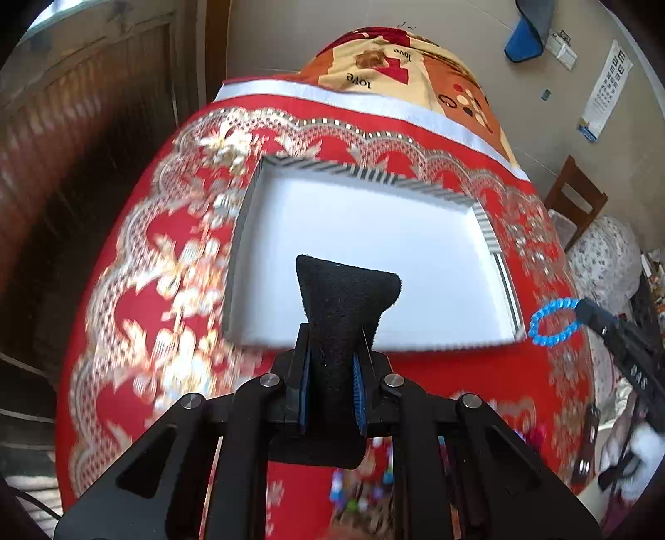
I want to know how far the surface at (395, 192) is from the surface at (528, 287). Roughly is fine. Close to 28 centimeters.
For the surface at (520, 133) and the surface at (174, 200), which is farther from the camera? The surface at (520, 133) is more distant.
Find the depth of the surface at (453, 385). Roughly is fine. Looks like 23 centimeters.
How far does the surface at (495, 214) lie from the point of view of this shot? Roughly is fine. Maybe 40 centimeters.
